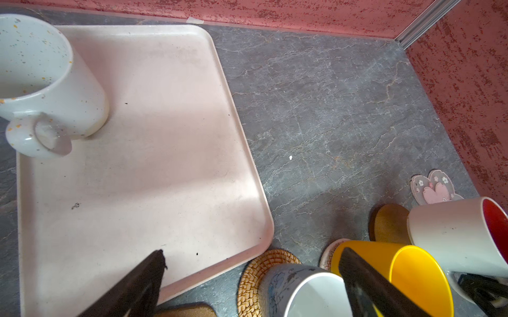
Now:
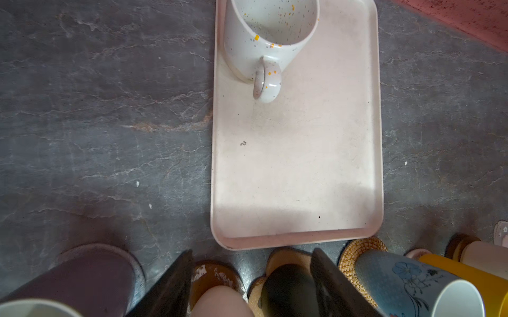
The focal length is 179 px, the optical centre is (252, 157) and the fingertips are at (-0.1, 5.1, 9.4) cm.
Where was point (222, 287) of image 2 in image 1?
out of view
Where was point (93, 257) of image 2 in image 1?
out of view
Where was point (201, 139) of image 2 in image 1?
[14, 221]
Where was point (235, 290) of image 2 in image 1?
out of view
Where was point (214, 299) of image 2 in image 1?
out of view
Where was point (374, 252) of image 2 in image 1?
[274, 268]
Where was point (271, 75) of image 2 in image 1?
[13, 130]
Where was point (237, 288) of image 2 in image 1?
out of view
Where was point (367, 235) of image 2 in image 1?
[259, 252]
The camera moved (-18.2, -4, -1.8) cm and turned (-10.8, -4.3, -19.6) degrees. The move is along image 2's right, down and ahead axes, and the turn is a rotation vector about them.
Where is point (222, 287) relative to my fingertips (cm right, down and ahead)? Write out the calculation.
In image 1: out of view, so can't triangulate
Estimated depth: about 20.8 cm
Right of the camera: about -3.4 cm
Down from the camera: about 14.2 cm
Offset = (right, down, depth) - fingertips = (-3.4, 14.2, 20.8) - (-0.1, 5.1, 9.4) = (-3.3, 9.1, 11.4) cm
Is that point where the fingertips would close? no
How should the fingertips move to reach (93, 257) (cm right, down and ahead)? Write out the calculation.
In image 1: out of view, so can't triangulate
Estimated depth: about 17.5 cm
Right of the camera: about -15.5 cm
Down from the camera: about 9.3 cm
Offset = (right, down, depth) - fingertips = (-15.5, 9.3, 17.5) - (-0.1, 5.1, 9.4) = (-15.4, 4.2, 8.1) cm
Is that point where the fingertips would close? no
